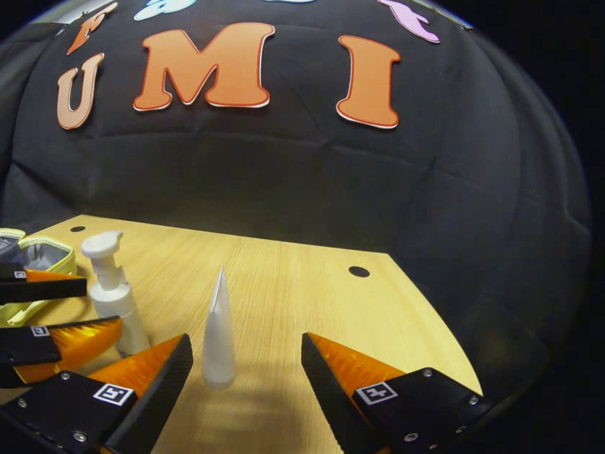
Seen from the camera, the pump bottle at (111, 287) lies at a depth of 15 cm.
Of the surface at (281, 287) and the surface at (106, 262), the one farther from the camera is the surface at (281, 287).
From the lens, the surface at (69, 184) is about 48 cm away.
The depth of the surface at (406, 311) is 41 cm.
Measured from the camera, the surface at (176, 324) is 27 cm away.
Of the surface at (264, 400) and the surface at (288, 364), the more remote from the camera is the surface at (288, 364).
